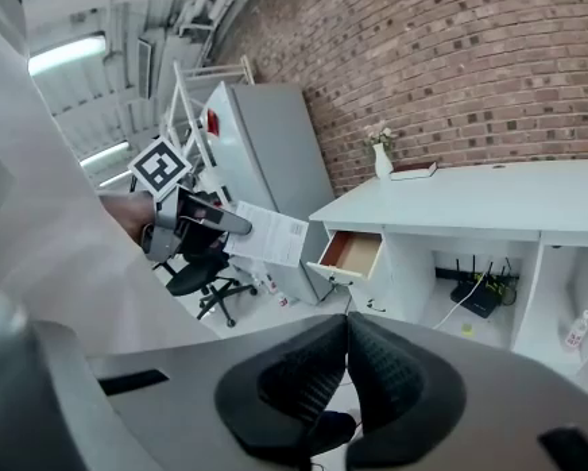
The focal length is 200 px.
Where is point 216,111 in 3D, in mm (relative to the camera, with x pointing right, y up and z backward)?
(-516, 750, -1140)

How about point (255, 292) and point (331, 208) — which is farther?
point (255, 292)

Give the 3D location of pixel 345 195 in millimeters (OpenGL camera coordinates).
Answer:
(286, 225, -1095)

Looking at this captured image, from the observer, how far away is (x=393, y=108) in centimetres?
92.5

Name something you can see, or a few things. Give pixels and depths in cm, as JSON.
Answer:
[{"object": "drawer", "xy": [349, 255], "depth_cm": 100.8}]

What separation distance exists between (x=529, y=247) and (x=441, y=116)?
0.772 meters

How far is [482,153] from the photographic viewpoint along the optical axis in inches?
26.94

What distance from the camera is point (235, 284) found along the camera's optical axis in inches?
91.53

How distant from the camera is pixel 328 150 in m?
1.448

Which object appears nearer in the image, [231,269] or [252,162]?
[252,162]

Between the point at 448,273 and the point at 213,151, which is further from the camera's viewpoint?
the point at 213,151

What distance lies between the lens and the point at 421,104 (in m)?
0.797

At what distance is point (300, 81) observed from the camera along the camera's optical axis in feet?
4.265

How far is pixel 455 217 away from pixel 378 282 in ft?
1.358

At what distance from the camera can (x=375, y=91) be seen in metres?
0.943

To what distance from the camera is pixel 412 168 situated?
924 millimetres

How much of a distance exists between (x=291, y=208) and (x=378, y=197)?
0.616m

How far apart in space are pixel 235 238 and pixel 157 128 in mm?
5740
